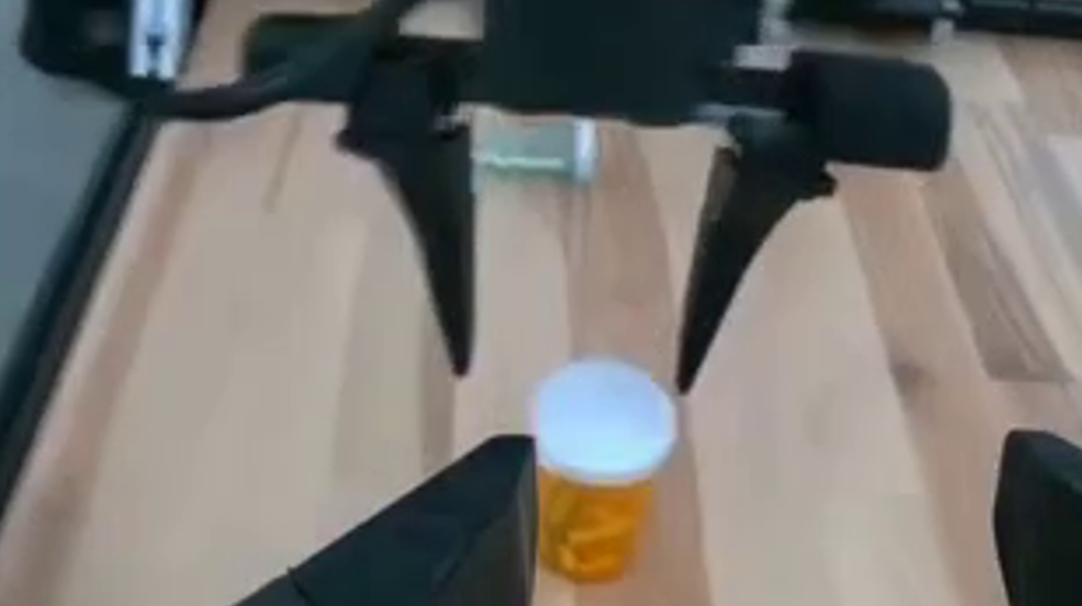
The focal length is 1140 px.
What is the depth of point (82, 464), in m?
0.388
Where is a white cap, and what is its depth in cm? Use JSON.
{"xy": [600, 401], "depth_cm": 35.4}
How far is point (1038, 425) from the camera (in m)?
0.465
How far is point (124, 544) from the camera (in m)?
0.368
